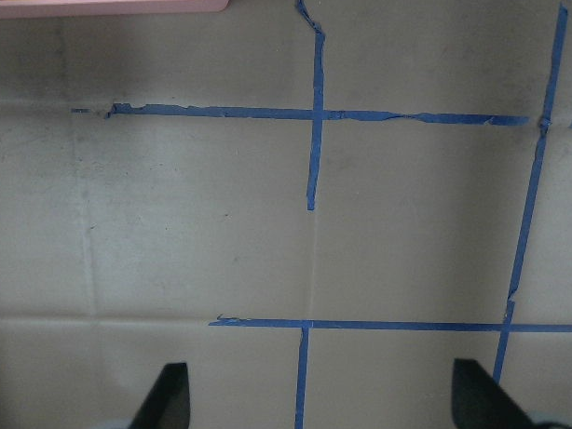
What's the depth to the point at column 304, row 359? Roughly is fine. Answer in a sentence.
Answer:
The camera sees the point at column 304, row 359 at a depth of 522 millimetres.
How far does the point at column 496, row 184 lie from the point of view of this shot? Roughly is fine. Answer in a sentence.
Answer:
Relative to the camera, the point at column 496, row 184 sits at a depth of 469 millimetres.
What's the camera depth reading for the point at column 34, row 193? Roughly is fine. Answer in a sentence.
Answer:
The camera sees the point at column 34, row 193 at a depth of 463 millimetres.
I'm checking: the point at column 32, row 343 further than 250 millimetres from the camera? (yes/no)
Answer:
Yes.
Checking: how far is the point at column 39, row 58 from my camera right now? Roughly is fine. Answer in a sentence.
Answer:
Seen from the camera, the point at column 39, row 58 lies at a depth of 427 millimetres.
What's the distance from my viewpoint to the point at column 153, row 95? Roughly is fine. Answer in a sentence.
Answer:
Looking through the camera, the point at column 153, row 95 is about 439 millimetres away.
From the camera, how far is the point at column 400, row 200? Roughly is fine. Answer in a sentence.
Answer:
The point at column 400, row 200 appears at a camera distance of 472 millimetres.
